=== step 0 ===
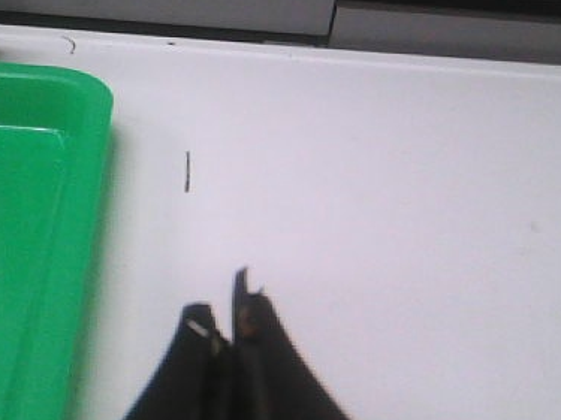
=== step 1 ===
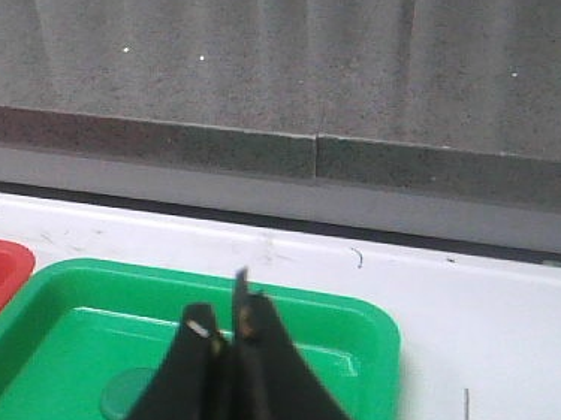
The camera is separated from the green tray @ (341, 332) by 503 millimetres.
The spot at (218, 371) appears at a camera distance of 93 millimetres.
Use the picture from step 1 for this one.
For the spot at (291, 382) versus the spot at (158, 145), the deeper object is the spot at (158, 145).
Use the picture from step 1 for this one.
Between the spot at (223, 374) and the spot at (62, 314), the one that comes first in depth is the spot at (223, 374).
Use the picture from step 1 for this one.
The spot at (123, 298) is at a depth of 529 millimetres.
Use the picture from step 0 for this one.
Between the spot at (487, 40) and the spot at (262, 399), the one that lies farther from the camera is the spot at (487, 40).
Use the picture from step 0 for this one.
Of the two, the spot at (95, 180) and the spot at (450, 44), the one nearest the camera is the spot at (95, 180).
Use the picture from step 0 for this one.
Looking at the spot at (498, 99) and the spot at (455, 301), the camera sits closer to the spot at (455, 301).
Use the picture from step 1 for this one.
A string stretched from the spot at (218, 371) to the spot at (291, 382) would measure 10 millimetres.
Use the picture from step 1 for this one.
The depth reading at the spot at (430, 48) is 748 millimetres.
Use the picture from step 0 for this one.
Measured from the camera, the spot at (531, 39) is 561 millimetres away.
